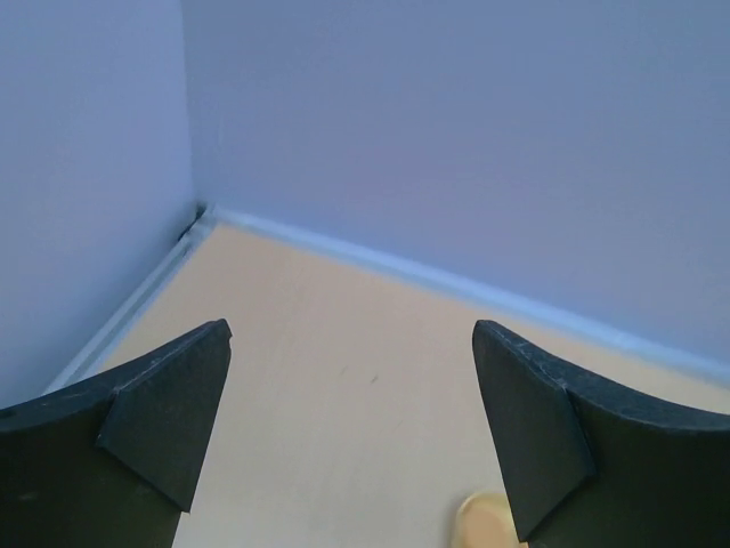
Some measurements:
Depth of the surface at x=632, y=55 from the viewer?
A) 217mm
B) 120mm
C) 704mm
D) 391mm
D
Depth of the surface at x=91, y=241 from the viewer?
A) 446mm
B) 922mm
A
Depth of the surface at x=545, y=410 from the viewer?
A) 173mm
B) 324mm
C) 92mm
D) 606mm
C
